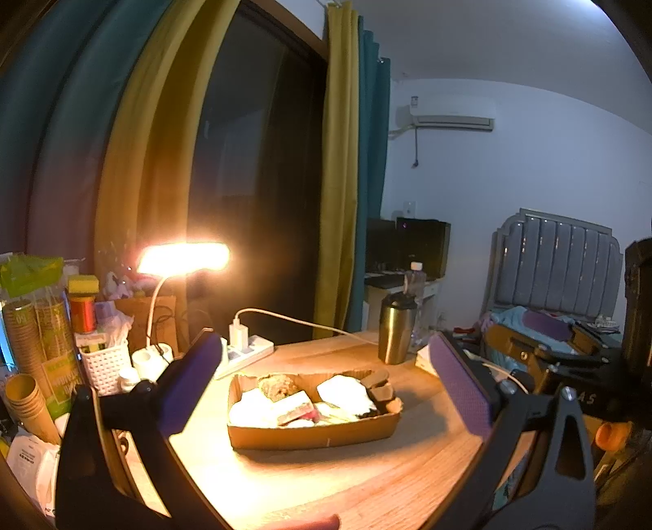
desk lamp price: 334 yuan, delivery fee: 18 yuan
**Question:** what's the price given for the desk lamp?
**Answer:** the desk lamp is listed at 334 yuan.

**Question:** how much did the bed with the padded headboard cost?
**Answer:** can't tell from the photo

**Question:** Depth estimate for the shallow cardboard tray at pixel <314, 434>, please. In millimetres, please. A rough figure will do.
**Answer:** 287mm.

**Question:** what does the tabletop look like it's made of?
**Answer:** it looks like light-coloured wood.

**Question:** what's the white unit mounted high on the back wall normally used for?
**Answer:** cooling or heating the room

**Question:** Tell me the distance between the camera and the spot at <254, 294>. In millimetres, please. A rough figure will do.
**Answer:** 953mm.

